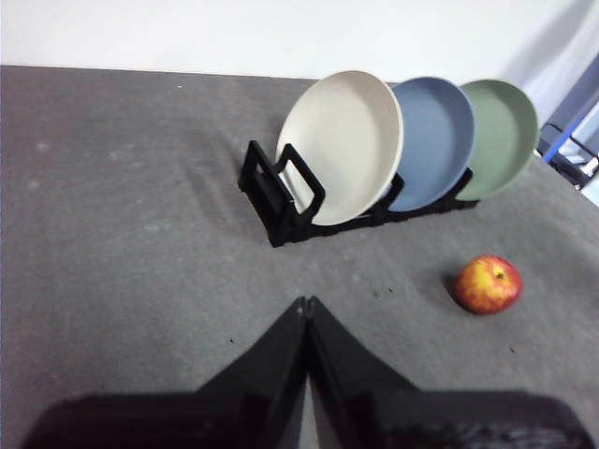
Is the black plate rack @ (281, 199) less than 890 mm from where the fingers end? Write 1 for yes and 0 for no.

1

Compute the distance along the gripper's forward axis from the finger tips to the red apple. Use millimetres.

347 mm

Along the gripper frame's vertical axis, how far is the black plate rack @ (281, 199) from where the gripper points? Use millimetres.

84 mm down

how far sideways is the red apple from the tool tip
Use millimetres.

222 mm right

